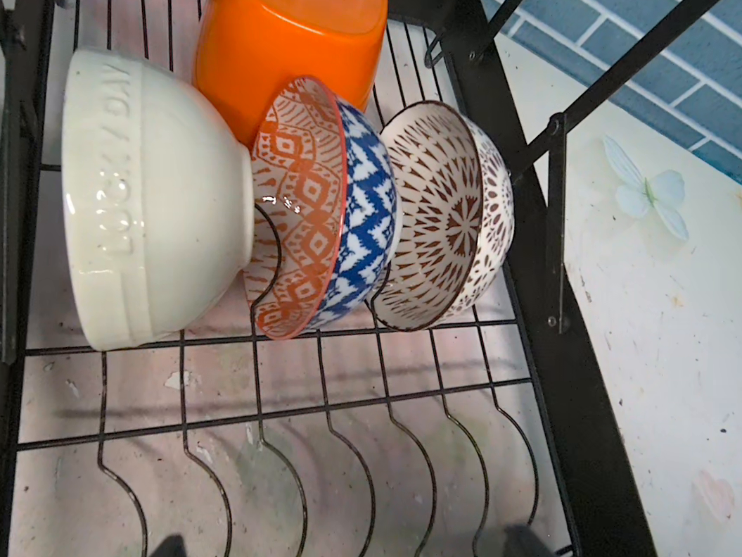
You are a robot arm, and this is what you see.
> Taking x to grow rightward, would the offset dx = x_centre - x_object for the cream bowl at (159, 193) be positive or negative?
Positive.
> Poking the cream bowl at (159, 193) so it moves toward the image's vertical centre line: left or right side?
Left.
